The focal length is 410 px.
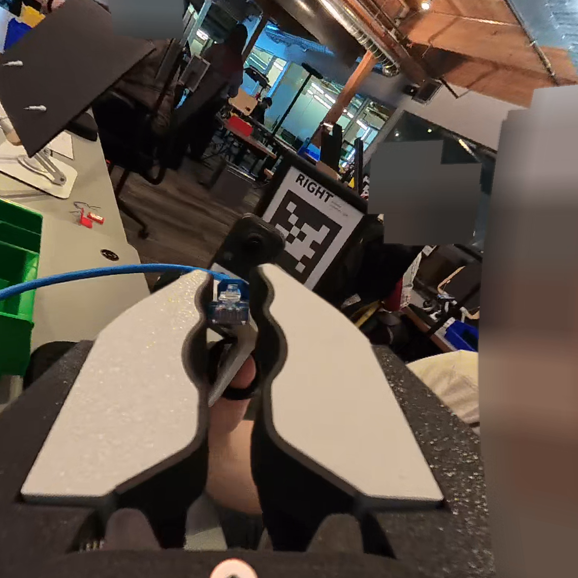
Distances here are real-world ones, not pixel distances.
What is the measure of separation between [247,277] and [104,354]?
0.810ft

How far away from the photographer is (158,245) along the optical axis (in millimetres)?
2652

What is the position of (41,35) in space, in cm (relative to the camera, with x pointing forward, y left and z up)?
(84.5, 54.6, 54.9)

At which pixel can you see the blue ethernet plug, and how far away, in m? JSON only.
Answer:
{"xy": [228, 306], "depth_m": 0.138}

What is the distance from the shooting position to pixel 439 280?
315.1 cm

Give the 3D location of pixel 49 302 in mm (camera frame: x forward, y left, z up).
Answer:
(508, 324, -20)

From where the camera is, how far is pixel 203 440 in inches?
2.77

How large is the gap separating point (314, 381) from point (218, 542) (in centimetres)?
38.7

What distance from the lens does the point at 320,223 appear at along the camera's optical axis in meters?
0.883

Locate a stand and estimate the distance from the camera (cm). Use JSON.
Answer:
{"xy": [62, 87], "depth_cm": 71.9}

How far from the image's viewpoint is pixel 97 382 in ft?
0.254

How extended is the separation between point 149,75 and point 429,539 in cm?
228.3

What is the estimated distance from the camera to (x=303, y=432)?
0.241ft

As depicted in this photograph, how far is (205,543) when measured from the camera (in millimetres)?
378

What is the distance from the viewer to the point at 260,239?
12.85 inches
